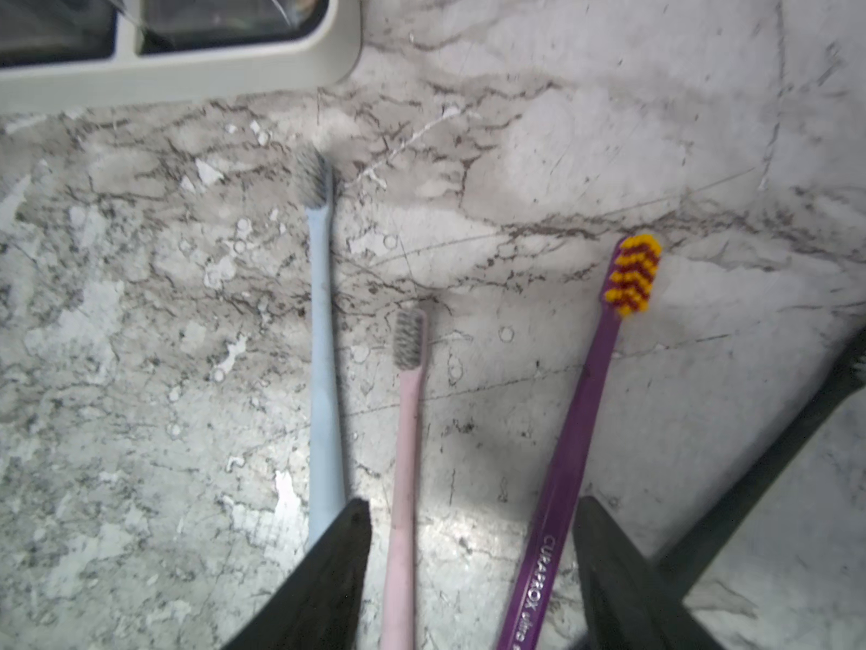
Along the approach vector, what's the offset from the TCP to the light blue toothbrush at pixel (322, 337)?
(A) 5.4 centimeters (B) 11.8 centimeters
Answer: (A)
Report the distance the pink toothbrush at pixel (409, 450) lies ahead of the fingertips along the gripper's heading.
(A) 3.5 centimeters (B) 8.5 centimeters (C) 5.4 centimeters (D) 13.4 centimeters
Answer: (A)
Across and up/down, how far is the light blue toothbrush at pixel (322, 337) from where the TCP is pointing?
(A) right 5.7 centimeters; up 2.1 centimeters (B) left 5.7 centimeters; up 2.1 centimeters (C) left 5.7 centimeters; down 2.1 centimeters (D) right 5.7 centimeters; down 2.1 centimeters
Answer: (B)
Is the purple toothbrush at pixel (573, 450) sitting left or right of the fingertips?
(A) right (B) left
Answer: (A)
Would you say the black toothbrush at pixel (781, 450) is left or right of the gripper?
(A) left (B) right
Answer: (B)
